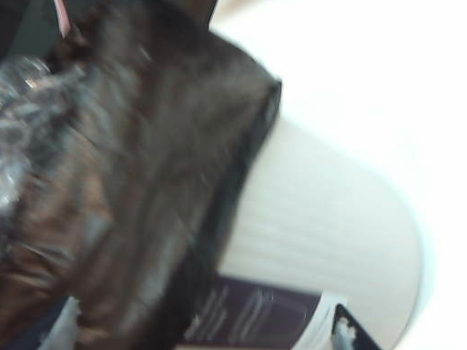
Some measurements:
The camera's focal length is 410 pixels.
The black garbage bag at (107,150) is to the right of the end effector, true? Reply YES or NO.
NO
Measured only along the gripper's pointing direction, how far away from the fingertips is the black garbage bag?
64mm
